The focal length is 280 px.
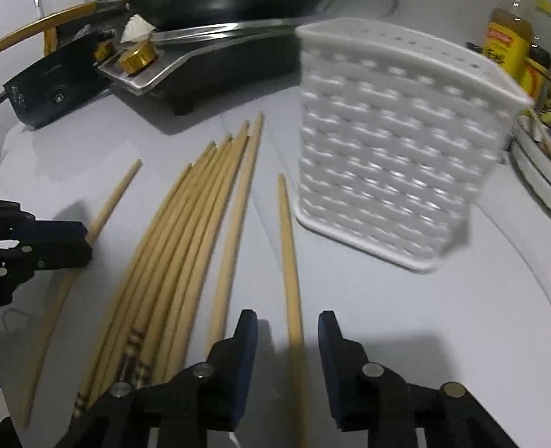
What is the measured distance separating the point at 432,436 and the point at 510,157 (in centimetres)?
34.0

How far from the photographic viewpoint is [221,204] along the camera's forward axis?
0.18 metres

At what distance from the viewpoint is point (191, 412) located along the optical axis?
5.6cm

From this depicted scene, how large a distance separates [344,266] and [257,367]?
0.07 m

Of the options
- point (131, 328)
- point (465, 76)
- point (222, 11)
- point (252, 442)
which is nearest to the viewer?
point (465, 76)

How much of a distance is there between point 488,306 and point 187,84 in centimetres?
32.3

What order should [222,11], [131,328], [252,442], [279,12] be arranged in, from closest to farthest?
[252,442], [131,328], [222,11], [279,12]

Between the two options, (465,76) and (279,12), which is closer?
(465,76)

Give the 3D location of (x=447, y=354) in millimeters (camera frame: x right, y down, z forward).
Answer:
(93, 69, 115)

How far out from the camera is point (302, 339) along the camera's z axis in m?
0.13

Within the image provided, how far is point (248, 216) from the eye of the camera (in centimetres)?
18.2

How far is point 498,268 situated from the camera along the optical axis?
147 millimetres

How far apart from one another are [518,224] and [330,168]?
0.20 meters

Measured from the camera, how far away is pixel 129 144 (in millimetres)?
259

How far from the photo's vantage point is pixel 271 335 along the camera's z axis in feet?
0.43

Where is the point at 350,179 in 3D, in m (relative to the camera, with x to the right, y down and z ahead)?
(0.036, -0.022, 0.130)

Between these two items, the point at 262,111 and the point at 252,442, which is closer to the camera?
the point at 252,442

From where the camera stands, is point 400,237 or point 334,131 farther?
point 400,237

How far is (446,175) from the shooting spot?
100 millimetres

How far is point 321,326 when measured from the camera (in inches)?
4.21

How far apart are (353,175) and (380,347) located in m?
0.09

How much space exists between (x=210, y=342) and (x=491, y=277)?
18.3 cm

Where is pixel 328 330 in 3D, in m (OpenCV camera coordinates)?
(0.020, 0.040, 0.098)
